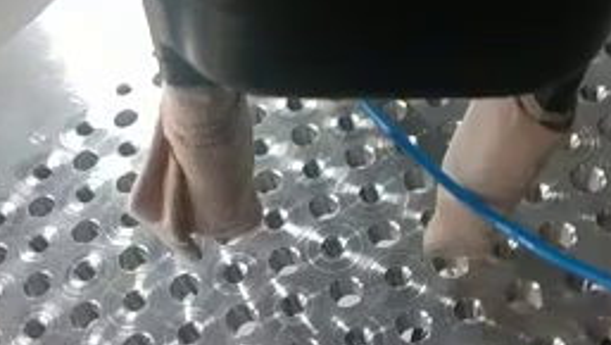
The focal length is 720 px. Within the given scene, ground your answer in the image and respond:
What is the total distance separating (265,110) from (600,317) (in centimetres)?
11.7

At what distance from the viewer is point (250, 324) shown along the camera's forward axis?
18.9 centimetres

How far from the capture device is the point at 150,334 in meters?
0.193

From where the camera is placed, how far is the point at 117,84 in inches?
10.02

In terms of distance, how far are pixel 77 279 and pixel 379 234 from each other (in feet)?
0.286

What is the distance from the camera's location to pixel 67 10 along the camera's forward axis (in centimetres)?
28.5

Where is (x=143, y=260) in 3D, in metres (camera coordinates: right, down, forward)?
(-0.046, 0.025, 0.208)

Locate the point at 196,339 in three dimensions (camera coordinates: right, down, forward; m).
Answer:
(-0.029, 0.044, 0.190)

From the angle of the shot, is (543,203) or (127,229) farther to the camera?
(127,229)

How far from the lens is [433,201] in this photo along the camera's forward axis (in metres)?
0.201

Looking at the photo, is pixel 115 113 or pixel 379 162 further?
pixel 115 113

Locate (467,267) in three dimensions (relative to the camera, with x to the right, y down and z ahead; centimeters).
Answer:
(4.2, 2.5, 18.7)

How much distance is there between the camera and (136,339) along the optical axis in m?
0.193

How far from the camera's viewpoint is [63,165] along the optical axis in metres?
0.236

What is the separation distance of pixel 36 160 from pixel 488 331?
153 millimetres

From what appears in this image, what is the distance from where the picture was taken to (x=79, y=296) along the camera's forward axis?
0.204 m

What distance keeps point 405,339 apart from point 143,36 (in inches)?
6.02

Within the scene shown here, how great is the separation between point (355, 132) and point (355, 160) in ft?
0.036

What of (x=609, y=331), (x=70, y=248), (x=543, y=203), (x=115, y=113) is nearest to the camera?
(x=609, y=331)

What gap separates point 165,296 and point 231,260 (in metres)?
0.020

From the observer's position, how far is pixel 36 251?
8.54 inches

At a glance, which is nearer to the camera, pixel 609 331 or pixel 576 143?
pixel 609 331

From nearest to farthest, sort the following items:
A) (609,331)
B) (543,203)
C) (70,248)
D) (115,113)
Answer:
1. (609,331)
2. (543,203)
3. (70,248)
4. (115,113)
